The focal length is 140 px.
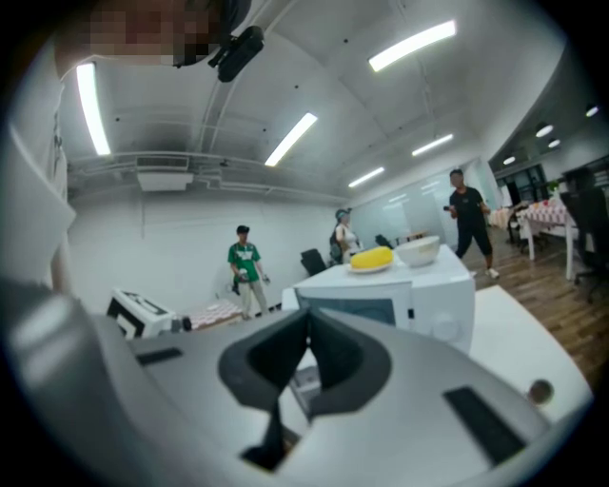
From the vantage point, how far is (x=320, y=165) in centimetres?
450.6

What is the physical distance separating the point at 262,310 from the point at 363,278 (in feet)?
8.400

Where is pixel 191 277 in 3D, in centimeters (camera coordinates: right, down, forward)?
(-218.3, 70.0, 223.0)

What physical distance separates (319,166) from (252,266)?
3.938 m

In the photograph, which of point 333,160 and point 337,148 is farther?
point 333,160

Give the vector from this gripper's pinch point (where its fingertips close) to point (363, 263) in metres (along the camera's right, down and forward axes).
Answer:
(0.162, 0.014, 0.279)

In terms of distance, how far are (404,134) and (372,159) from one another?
142.7cm

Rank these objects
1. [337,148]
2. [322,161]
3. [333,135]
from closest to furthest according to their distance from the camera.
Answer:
[333,135] < [337,148] < [322,161]

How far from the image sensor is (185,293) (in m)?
2.076

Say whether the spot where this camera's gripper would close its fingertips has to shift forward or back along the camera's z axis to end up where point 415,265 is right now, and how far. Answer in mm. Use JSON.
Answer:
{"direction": "forward", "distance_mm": 156}

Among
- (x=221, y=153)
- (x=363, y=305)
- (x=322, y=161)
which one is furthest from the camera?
(x=322, y=161)

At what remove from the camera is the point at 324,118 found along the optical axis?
2582 millimetres

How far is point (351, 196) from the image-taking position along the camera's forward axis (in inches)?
230.28

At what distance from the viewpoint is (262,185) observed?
3.064m

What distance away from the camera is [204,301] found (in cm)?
226.0

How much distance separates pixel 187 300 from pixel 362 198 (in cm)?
625.6

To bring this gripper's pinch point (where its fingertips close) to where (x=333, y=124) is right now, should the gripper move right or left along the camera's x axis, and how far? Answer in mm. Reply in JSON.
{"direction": "right", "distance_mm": 607}

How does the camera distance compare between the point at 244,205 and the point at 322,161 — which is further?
the point at 322,161

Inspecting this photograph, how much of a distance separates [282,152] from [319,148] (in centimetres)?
194.3

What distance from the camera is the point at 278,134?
2.731 meters

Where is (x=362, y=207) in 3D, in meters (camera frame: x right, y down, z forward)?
(2.197, -1.310, 5.548)

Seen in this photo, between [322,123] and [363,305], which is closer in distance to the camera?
[363,305]

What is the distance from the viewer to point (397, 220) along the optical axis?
4601mm

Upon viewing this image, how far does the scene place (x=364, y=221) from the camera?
5502 millimetres

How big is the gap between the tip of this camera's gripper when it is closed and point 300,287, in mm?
330

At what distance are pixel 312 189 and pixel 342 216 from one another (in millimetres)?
3199

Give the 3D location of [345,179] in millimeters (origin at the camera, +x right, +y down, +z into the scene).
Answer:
(1574, -2521, 5588)
